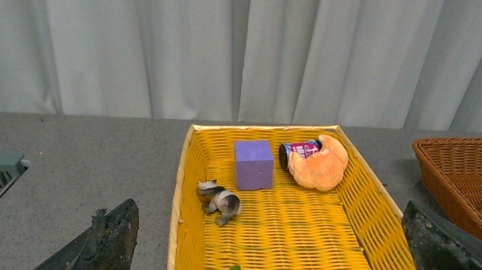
Should the TCP slide left or right to align with the yellow basket at (183,228)?
left
In the end effector frame, what up/down move lines me up with the yellow basket at (183,228) in centimetres? Leave out the unit. Use signs: + is up.
-19.8
Along the gripper's pointing direction, how far is the fingertip plane from the yellow basket at (183,228) in centimetres? Leave out the unit.
20.1
